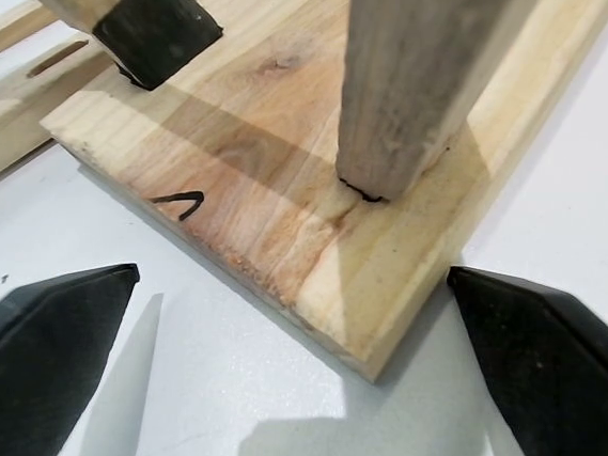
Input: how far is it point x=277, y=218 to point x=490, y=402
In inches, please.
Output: 2.9 in.
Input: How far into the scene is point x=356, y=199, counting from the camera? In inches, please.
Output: 3.6 in.
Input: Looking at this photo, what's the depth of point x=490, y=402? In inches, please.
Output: 3.2 in.
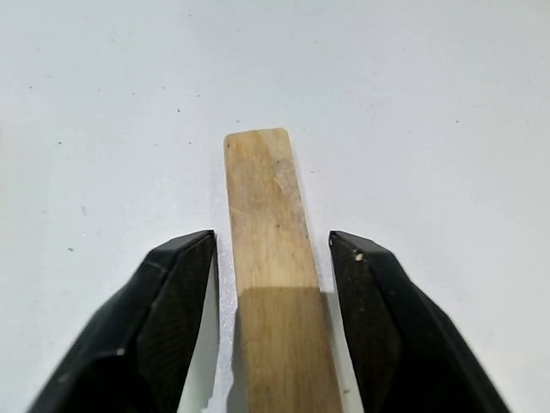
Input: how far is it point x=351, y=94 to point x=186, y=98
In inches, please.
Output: 3.3 in.
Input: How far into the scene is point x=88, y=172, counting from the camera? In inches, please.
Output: 4.6 in.
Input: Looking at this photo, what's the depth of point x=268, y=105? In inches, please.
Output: 5.1 in.
